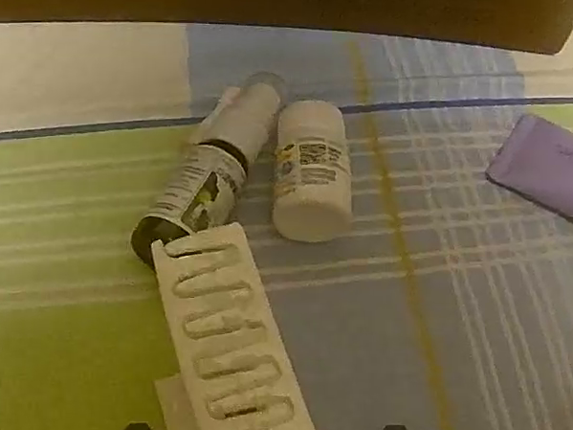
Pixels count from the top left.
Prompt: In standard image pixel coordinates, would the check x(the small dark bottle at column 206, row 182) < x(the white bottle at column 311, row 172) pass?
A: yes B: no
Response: A: yes

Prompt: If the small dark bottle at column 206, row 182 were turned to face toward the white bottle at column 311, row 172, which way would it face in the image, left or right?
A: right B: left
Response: A: right

